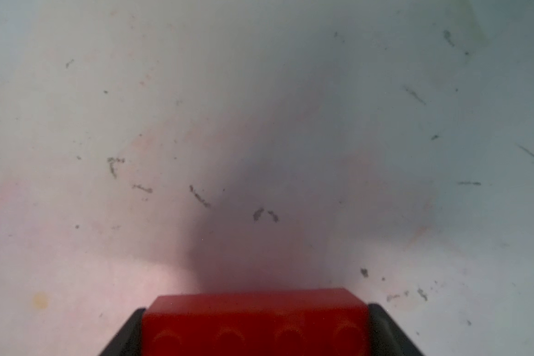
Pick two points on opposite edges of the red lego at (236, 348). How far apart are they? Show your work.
True size ~ 5.7 cm
Edges: (141, 348), (370, 348)
Size in the image = 370 - 141 = 229 px
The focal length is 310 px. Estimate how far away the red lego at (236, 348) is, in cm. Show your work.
Depth = focal length * true size / size in the image = 310 * 5.7 / 229 = 7.7 cm
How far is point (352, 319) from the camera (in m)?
0.08
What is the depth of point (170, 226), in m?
0.11
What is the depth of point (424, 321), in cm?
12.6
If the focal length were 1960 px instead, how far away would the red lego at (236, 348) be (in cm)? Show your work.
Depth = focal length * true size / size in the image = 1960 * 5.7 / 229 = 48.8 cm
